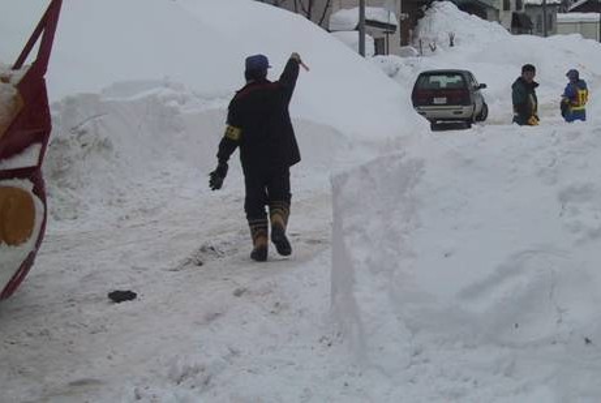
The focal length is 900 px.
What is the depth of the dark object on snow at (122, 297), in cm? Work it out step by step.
Edges: (107, 296), (137, 296)
True size ≈ 20.7 cm
Apparent size = 137 − 107 = 30 px
Depth = focal length × true size ÷ apparent size = 900 × 20.7 ÷ 30 = 621.0 cm
